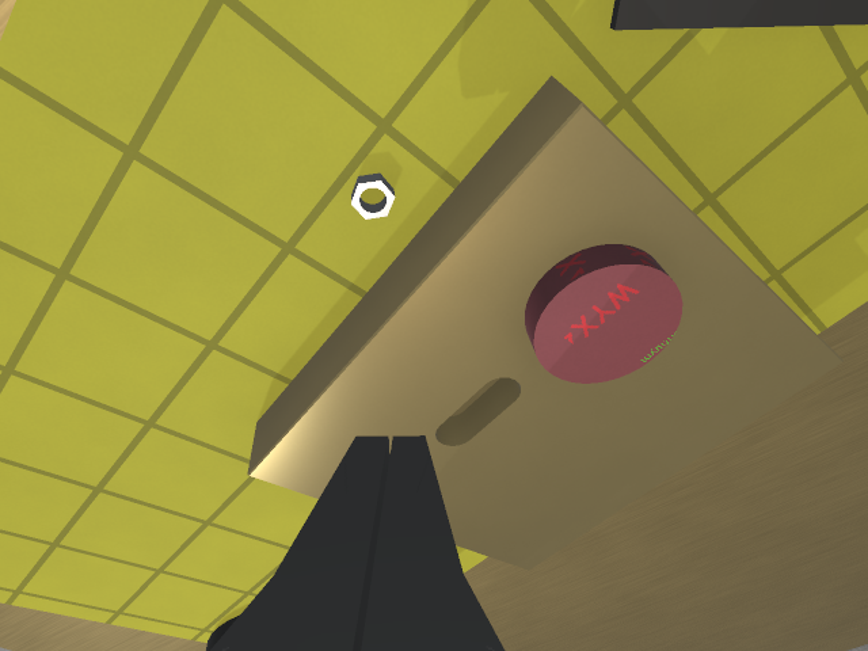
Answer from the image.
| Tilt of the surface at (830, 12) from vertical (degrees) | 90° |
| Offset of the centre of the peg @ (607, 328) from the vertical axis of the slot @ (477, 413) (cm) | 4.7 cm |
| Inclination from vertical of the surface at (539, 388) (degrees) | 90° |
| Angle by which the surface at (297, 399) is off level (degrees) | 90° |
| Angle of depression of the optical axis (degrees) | 51° |
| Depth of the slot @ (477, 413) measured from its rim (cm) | 1.2 cm |
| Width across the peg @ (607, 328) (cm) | 3.8 cm |
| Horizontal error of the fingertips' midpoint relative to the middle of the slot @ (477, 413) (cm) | 3.9 cm |
